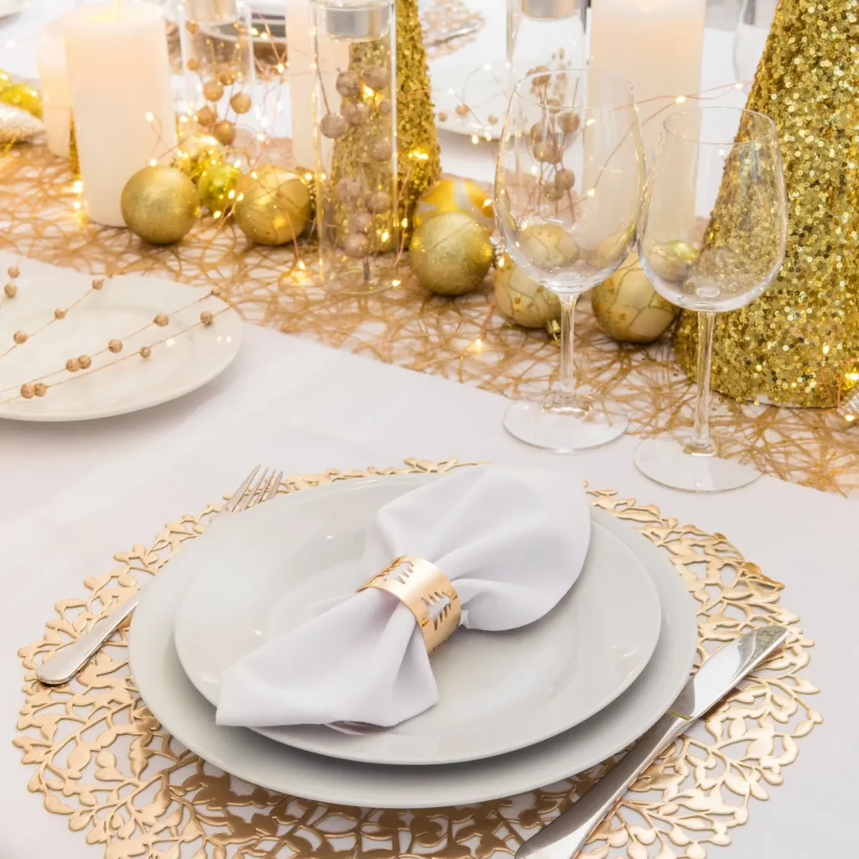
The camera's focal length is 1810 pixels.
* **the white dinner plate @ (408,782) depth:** 30.1 in
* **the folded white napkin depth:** 31.2 in
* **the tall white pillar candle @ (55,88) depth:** 58.7 in
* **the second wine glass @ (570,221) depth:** 39.5 in
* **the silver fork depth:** 34.9 in
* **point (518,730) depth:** 30.2 in
